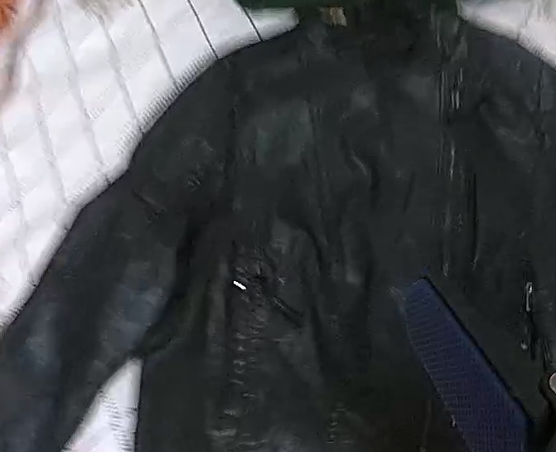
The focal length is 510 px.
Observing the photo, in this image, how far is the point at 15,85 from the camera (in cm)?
58.2

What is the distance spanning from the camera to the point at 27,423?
1.423 feet

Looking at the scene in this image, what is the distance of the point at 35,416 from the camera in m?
0.436

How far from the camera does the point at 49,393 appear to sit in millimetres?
442

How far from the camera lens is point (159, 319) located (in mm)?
462

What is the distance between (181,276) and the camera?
1.548 feet

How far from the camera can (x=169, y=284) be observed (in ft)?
1.534
